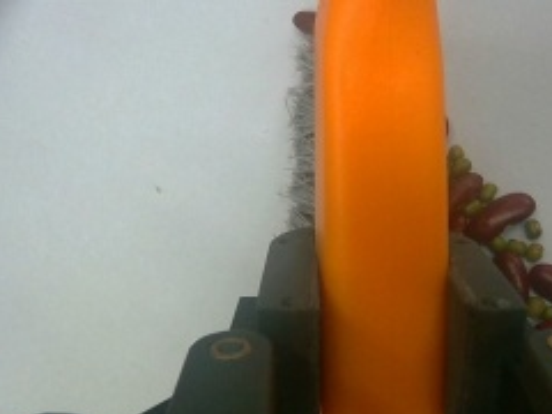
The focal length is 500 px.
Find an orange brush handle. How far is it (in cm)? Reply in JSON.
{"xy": [382, 231], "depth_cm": 7.6}
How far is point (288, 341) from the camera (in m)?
0.076
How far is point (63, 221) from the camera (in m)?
0.193
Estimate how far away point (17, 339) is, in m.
0.204
